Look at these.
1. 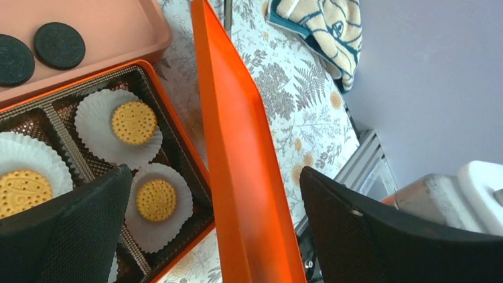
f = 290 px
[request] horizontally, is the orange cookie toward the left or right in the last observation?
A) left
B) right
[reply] A
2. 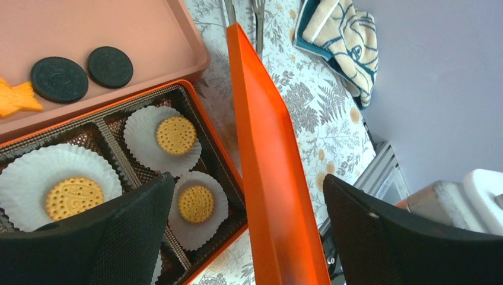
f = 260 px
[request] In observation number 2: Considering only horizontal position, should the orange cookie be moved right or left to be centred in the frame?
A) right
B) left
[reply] A
